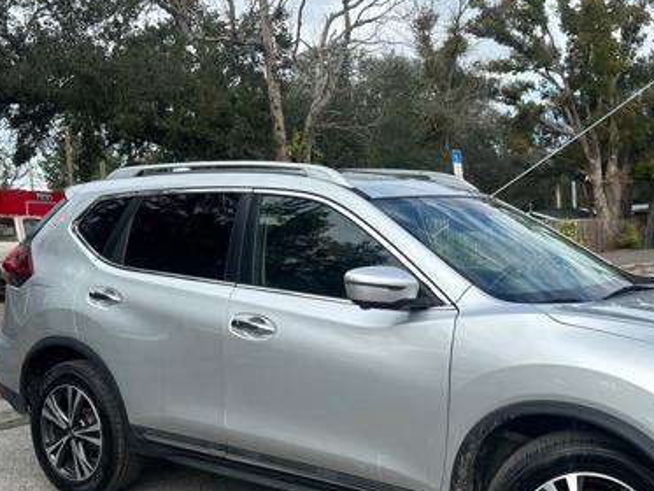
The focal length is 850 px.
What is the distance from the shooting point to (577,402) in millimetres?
2879

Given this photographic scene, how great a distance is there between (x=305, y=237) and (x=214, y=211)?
1.98ft

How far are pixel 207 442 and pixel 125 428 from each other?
0.59m

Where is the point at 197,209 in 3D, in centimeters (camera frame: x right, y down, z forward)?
(-64, -17, 434)

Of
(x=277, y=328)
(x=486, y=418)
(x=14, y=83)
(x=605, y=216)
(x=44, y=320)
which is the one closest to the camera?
(x=486, y=418)

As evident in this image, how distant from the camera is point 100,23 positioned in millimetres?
23119

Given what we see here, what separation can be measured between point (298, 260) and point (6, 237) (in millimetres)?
16871

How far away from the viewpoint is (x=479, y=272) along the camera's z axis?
3.47 m

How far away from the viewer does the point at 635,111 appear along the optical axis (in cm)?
3948

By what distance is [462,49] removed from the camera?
147 ft

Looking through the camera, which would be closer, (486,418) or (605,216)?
(486,418)

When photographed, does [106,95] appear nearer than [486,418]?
No

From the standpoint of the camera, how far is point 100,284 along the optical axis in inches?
178

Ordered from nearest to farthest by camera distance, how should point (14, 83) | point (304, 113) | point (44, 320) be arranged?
point (44, 320) → point (14, 83) → point (304, 113)

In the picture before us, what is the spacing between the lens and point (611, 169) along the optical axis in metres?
41.3

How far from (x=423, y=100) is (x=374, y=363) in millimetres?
41480

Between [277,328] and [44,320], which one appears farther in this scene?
[44,320]

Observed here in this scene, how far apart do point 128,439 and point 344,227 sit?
65.0 inches

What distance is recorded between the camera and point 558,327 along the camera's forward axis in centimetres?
303

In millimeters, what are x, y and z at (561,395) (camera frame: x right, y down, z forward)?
(824, 525, 2909)

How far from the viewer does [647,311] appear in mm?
3225

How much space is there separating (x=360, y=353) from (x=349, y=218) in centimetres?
63

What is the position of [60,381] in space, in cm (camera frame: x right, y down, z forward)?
(-141, 73, 467)
